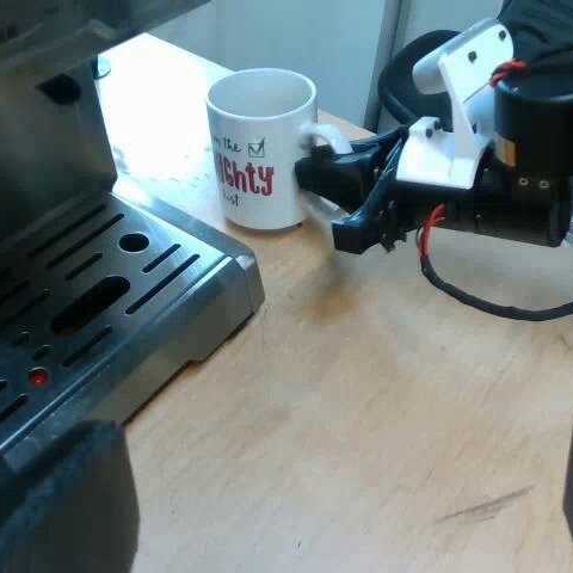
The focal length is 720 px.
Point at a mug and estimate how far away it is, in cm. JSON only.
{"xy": [259, 151], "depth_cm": 50.4}
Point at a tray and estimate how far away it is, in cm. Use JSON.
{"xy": [195, 285], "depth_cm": 44.7}
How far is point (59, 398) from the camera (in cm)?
38.0
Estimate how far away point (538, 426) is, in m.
0.477
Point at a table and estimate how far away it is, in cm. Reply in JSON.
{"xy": [393, 394], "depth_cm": 48.0}
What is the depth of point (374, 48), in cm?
153.9
